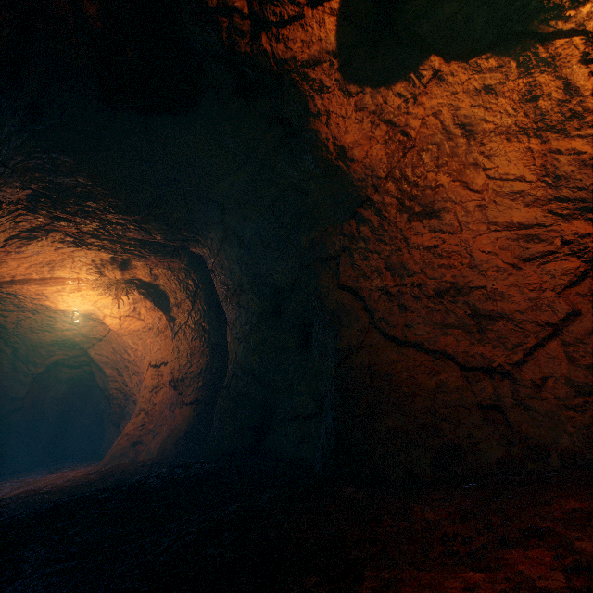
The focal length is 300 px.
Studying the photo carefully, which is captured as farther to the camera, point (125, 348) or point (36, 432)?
point (36, 432)

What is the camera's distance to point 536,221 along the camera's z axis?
3.27 metres

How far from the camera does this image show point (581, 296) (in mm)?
3064

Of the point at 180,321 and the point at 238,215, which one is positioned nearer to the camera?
the point at 238,215

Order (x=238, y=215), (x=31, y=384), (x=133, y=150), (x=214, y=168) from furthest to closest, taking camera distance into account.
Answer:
(x=31, y=384) > (x=238, y=215) > (x=214, y=168) > (x=133, y=150)

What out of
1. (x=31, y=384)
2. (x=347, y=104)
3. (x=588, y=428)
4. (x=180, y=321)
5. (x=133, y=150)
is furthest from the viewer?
(x=31, y=384)

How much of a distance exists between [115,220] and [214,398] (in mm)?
4132

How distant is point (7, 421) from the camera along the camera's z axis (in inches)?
399

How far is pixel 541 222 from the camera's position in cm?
324

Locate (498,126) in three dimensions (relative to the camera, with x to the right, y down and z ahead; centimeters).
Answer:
(223, -188, 328)

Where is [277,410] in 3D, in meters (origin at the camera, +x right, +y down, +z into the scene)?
(-0.33, 1.96, 5.13)

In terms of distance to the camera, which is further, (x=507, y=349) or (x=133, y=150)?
(x=133, y=150)

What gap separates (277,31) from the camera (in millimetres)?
3160

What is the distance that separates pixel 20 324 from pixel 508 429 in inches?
496

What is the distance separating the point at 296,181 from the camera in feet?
16.3

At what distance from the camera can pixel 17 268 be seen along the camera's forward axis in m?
7.46

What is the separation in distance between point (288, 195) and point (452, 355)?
12.0 ft

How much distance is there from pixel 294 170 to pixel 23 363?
38.3ft

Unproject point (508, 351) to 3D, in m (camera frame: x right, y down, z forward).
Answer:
(2.23, 0.58, 3.13)

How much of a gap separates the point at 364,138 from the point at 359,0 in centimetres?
131

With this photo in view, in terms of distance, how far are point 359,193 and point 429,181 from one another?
90 cm

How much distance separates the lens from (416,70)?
341cm

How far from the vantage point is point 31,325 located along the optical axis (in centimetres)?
950
